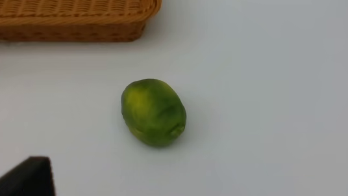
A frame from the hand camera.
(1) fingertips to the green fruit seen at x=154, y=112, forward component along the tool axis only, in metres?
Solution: 0.248 metres
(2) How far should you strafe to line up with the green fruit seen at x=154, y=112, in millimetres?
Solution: 39 millimetres left
